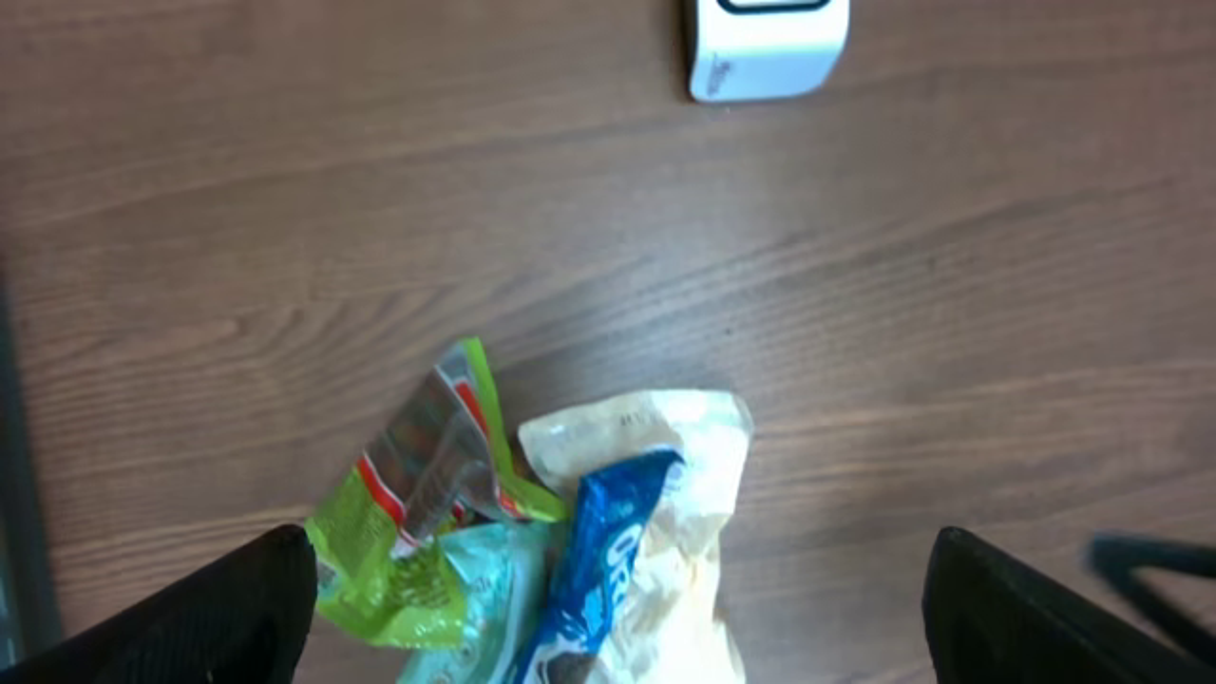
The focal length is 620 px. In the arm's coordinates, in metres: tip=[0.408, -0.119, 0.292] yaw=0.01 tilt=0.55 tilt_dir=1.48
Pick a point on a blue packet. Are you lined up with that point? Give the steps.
Blue packet: pixel (622, 487)
Going straight down, the gripper lands at: (580, 446)
Gap right in the image ~ 0.018 m
Gap up in the image ~ -0.013 m
Image right, in the arm's axes = (cos(yaw), sin(yaw)) = (cos(0.01), sin(0.01)) = (1.000, 0.010)
Image up, in the arm's axes = (-sin(yaw), cos(yaw)) = (-0.010, 1.000)
Move = gap right * image right + gap up * image up = 0.018 * (1.000, 0.010) + (-0.013) * (-0.010, 1.000) = (0.018, -0.013) m
Target = tip + move = (0.408, -0.119) + (0.018, -0.013) = (0.426, -0.132) m
Distance to move = sqrt(0.018**2 + (-0.013)**2) = 0.022 m
Lined up (within 0.02 m)? 0.022 >= 0.02, so no
